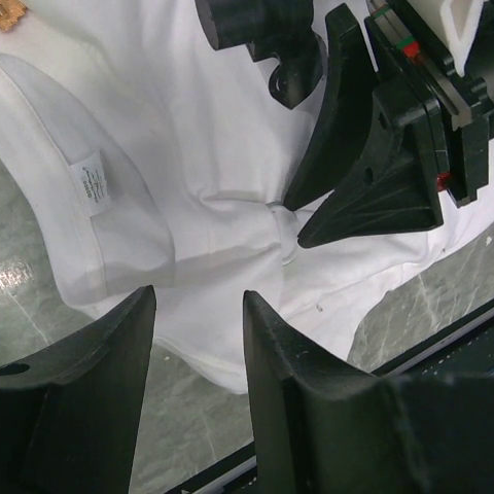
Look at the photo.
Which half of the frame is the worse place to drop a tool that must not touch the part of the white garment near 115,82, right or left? left
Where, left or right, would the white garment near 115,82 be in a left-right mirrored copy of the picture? right
